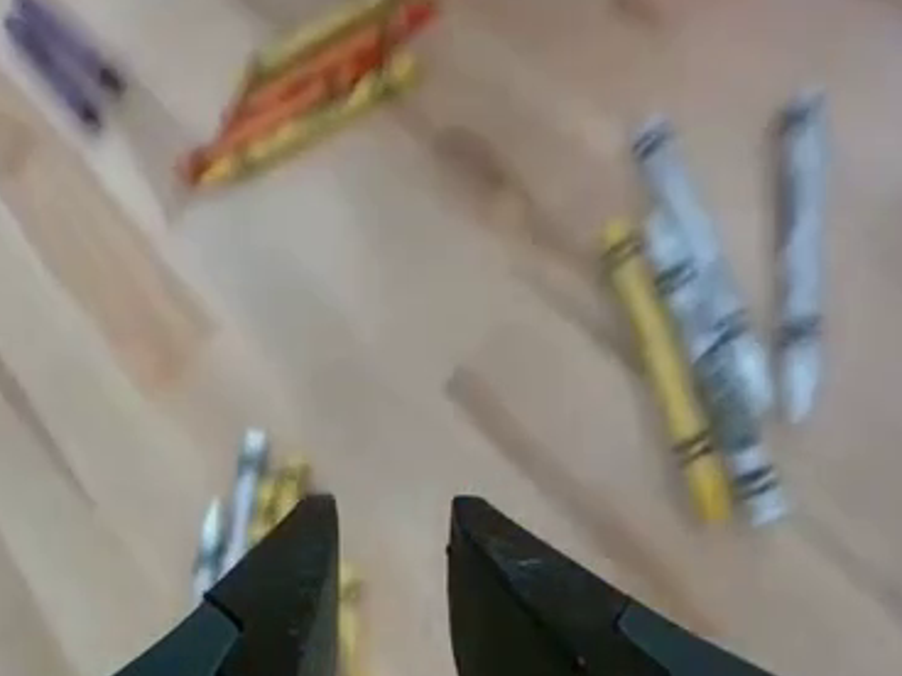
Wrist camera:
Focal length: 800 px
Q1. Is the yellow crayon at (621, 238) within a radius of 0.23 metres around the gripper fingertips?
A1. yes

